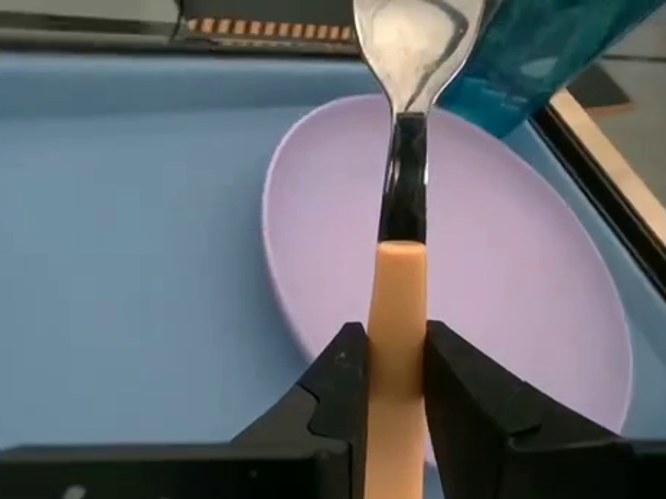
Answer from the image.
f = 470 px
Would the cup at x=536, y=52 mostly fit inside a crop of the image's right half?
yes

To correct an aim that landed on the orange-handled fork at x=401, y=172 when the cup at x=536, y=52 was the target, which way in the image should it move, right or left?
right

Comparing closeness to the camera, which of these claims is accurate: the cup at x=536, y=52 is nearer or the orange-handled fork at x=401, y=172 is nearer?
the orange-handled fork is nearer

